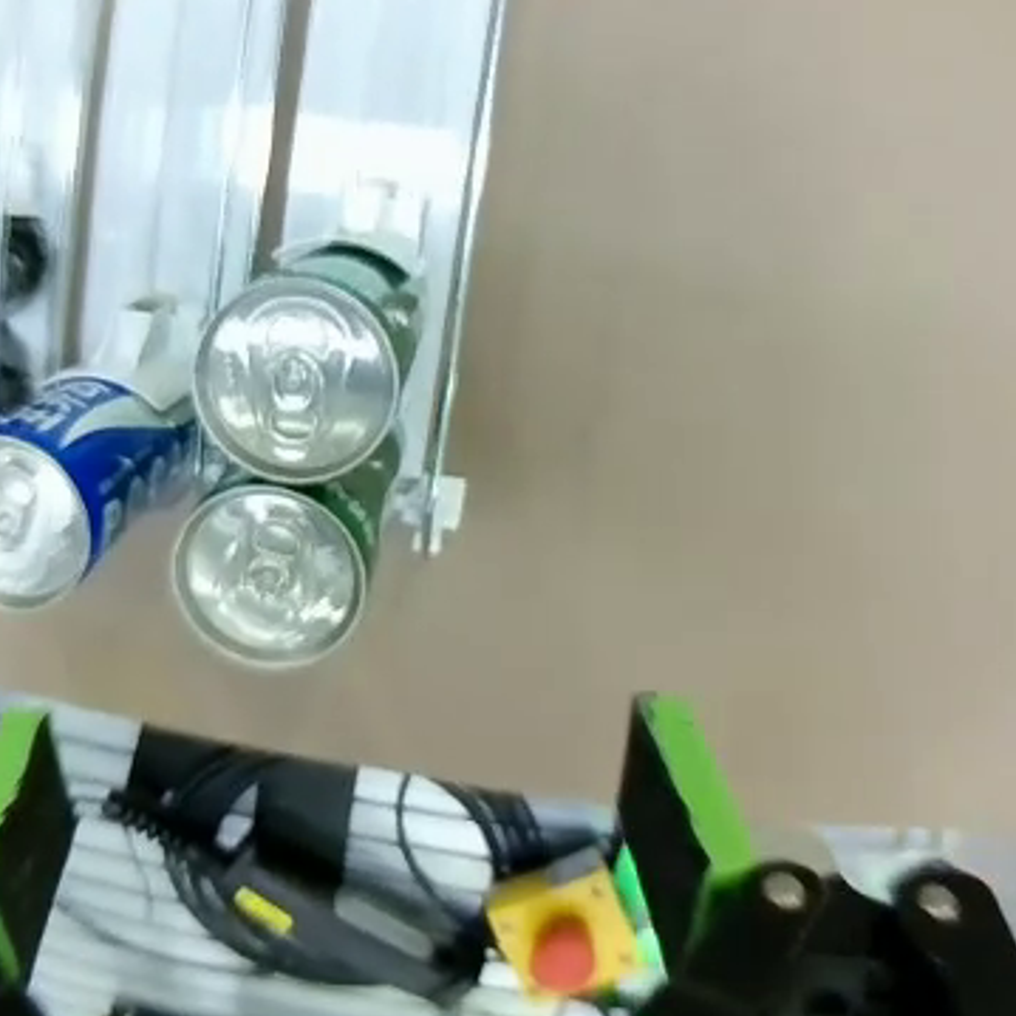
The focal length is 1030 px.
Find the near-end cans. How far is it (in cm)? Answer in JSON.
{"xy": [301, 377], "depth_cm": 25.0}
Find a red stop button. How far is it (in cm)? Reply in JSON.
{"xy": [550, 929], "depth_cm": 53.4}
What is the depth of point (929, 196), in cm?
35.1
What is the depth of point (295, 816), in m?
0.609
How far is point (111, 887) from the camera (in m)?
0.650
